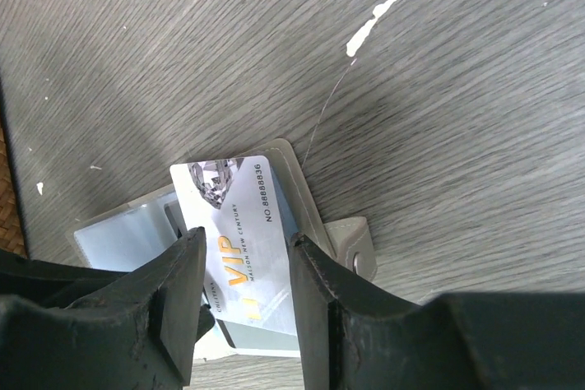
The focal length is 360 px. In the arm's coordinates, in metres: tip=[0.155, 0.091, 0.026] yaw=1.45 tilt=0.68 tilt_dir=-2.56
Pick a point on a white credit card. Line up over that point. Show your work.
White credit card: pixel (227, 192)
Going straight down, the gripper lands at: (253, 233)
Offset right in the picture ~ -0.011 m
Offset up in the picture ~ 0.018 m
Picture right, in the arm's axes = (cos(yaw), sin(yaw)) = (cos(1.45), sin(1.45)) = (0.121, 0.993)
Picture up, in the arm's axes = (-sin(yaw), cos(yaw)) = (-0.993, 0.121)
Move = offset right * picture right + offset up * picture up = -0.011 * (0.121, 0.993) + 0.018 * (-0.993, 0.121) = (-0.019, -0.009) m
Goal = tip + move = (0.155, 0.091) + (-0.019, -0.009) = (0.136, 0.082) m
Distance to move = sqrt((-0.019)**2 + (-0.009)**2) = 0.021 m
Lined up already (within 0.02 m)? 0.021 >= 0.02, so no
